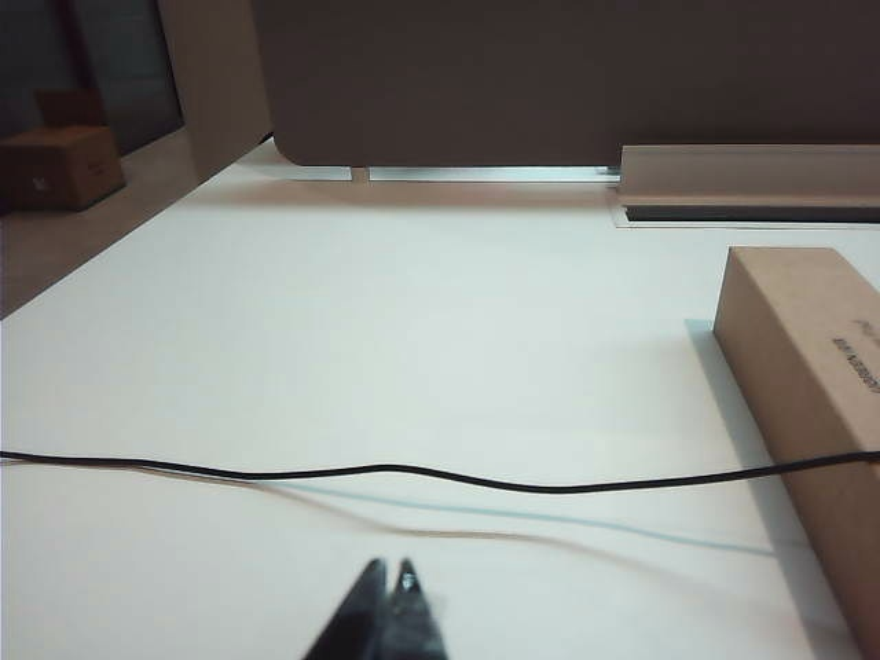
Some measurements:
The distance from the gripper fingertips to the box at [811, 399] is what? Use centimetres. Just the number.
26.1
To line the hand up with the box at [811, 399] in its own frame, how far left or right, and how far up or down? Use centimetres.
17.3 right / 8.8 down
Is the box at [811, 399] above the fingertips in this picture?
yes
